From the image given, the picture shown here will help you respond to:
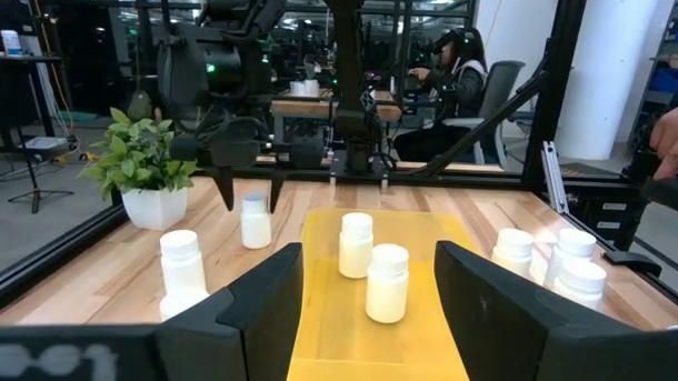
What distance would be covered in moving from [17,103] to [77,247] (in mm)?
3843

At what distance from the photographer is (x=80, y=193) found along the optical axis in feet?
9.260

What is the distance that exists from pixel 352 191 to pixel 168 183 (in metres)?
0.346

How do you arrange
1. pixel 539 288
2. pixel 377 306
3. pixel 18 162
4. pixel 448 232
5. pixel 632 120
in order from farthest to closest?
pixel 632 120, pixel 18 162, pixel 448 232, pixel 377 306, pixel 539 288

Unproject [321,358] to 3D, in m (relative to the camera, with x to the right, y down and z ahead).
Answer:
(-0.015, 0.147, 0.312)

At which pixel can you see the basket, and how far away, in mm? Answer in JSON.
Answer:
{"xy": [366, 327], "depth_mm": 351}

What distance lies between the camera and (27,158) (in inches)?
115.54

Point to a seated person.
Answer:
(460, 59)

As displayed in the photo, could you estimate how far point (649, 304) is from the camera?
397 millimetres

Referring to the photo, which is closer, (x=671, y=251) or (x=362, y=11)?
(x=362, y=11)

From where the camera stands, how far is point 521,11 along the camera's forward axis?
3390 mm

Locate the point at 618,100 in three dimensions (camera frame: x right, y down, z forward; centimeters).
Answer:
(262.7, -84.6, 334.6)

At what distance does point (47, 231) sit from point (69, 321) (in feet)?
8.030

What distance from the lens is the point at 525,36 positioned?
345.1 cm

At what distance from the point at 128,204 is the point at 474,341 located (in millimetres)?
541

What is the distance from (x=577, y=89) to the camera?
3.386m

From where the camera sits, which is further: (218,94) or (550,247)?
(550,247)

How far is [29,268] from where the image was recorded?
1.296 ft

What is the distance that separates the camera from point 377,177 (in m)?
0.740
